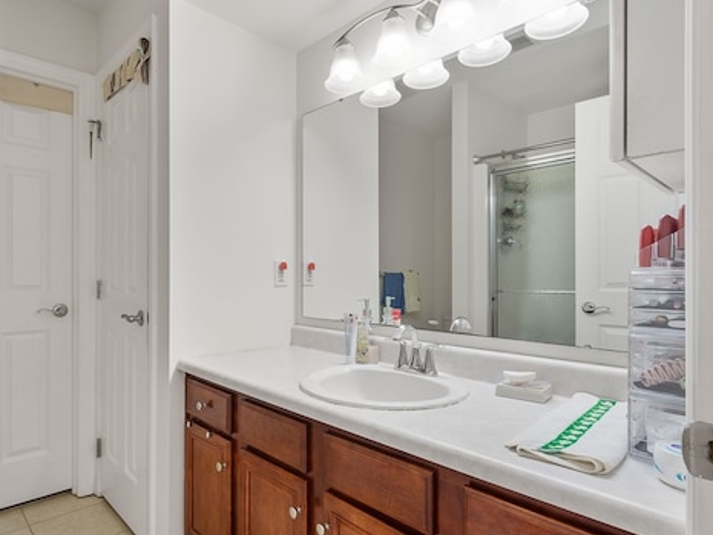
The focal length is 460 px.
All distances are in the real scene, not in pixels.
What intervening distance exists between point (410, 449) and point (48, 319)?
2.05 m

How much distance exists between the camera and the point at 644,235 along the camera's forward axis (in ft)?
3.22

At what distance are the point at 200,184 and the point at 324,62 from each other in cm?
77

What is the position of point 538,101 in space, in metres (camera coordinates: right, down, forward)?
(0.52, -0.48, 1.38)

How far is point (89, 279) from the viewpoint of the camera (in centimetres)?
226

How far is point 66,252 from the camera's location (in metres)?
2.23

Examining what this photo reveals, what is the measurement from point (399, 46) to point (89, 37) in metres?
1.70

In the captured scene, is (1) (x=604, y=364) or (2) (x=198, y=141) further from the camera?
(2) (x=198, y=141)

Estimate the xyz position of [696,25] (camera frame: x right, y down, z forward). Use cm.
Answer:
(34, -24, 48)

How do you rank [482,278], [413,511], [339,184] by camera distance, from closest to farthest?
1. [413,511]
2. [482,278]
3. [339,184]

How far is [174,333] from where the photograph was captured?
1.68 meters

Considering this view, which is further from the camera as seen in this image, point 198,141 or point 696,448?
point 198,141

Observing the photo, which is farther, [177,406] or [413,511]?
[177,406]

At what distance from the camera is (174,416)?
1695 millimetres

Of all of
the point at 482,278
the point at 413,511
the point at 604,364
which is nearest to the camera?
the point at 413,511

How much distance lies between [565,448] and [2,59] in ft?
8.71

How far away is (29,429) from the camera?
2121 millimetres

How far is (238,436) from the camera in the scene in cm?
143

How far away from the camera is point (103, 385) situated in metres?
2.19

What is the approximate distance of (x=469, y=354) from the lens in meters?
1.45

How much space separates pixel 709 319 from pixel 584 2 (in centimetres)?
115

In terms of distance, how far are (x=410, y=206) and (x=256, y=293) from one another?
74 centimetres

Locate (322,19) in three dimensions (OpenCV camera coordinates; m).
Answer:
(-0.14, -1.00, 1.88)
